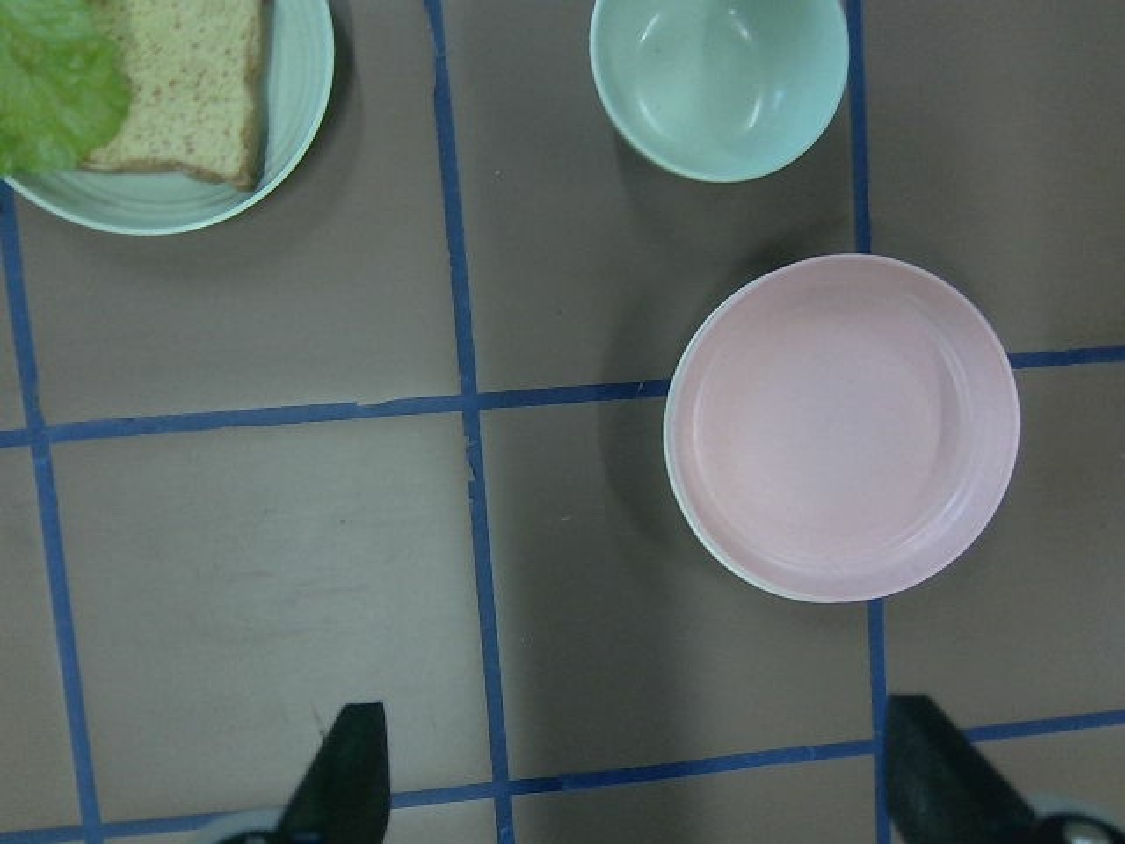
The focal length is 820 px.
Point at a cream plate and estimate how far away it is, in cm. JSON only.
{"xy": [127, 203], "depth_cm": 44.3}
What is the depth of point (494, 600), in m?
0.491
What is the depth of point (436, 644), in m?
0.490
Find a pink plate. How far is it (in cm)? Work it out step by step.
Position in the image: (841, 421)
Endpoints: (665, 428), (1018, 428)
Apparent size = 1018 - 665 = 353 px
Real size ≈ 20.8 cm
Depth = focal length · real size / apparent size = 820 · 20.8 / 353 = 48.3 cm
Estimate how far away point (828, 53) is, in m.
0.430
